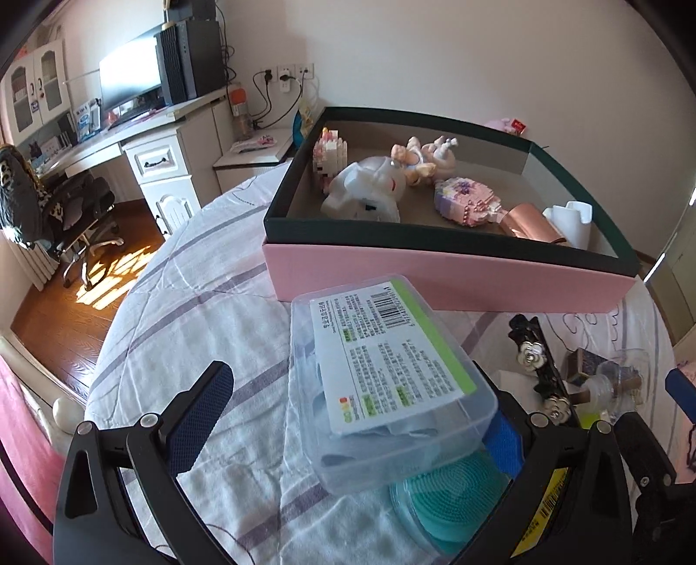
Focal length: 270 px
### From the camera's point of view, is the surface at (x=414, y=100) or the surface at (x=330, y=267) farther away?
The surface at (x=414, y=100).

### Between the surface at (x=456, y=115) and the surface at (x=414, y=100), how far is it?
22.0 cm.

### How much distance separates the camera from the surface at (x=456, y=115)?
101.1 cm.

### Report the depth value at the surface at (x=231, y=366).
12.7 cm.

